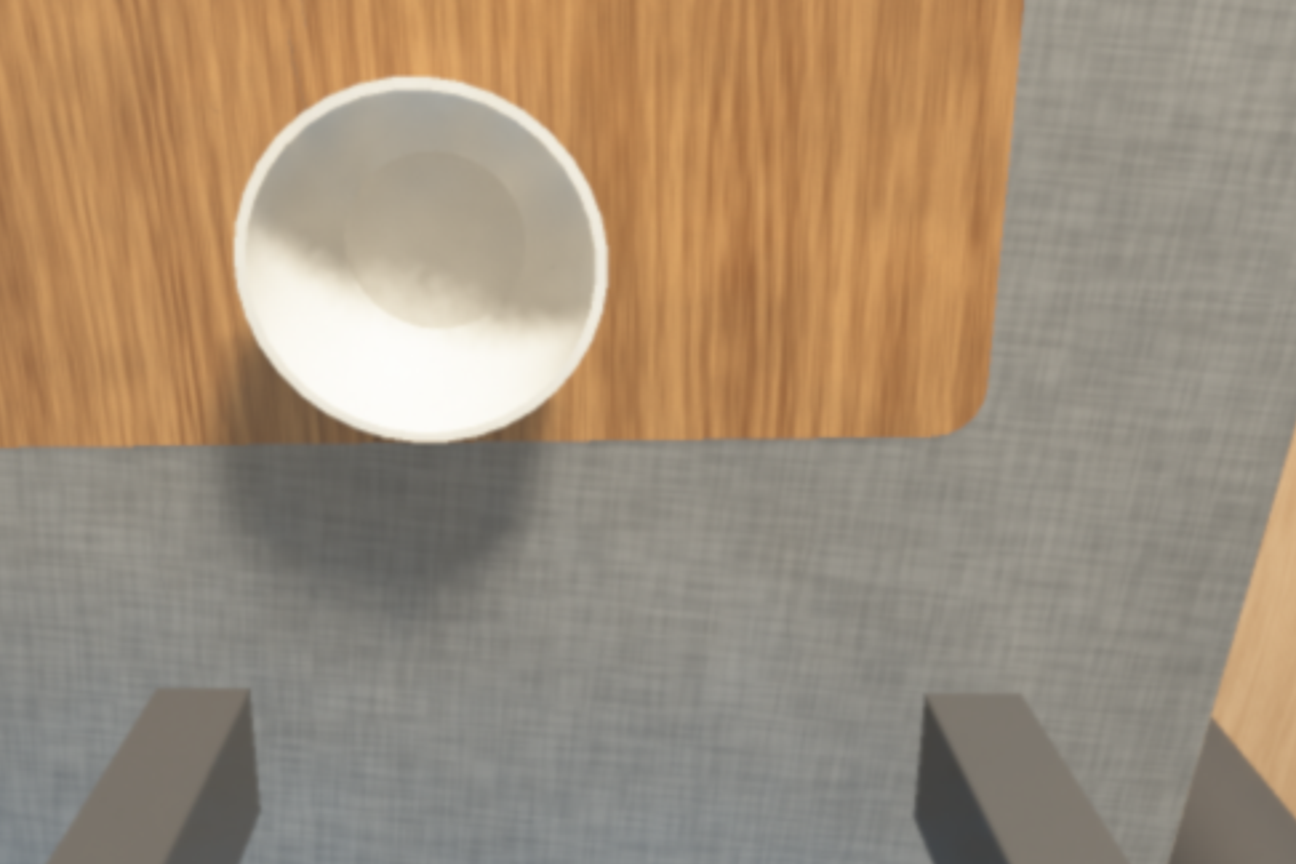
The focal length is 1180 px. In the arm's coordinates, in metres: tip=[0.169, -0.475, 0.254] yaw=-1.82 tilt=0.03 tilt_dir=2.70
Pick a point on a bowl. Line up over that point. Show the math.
Bowl: at (420, 260)
Going straight down, the gripper lands at: (589, 298)
Offset right in the image ≈ -0.052 m
Offset up in the image ≈ 0.004 m
Image right, in the arm's axes = (cos(yaw), sin(yaw)) = (cos(-1.82), sin(-1.82)) = (-0.247, -0.969)
Image up, in the arm's axes = (-sin(yaw), cos(yaw)) = (0.969, -0.247)
Move = offset right × image right + offset up × image up = -0.052 × (-0.247, -0.969) + 0.004 × (0.969, -0.247) = (0.017, 0.049) m
Goal = tip + move = (0.169, -0.475) + (0.017, 0.049) = (0.186, -0.426) m
Distance to move = √(0.017² + 0.049²) = 0.052 m
Lined up already (within 0.02 m)? 0.052 ≥ 0.02, so no
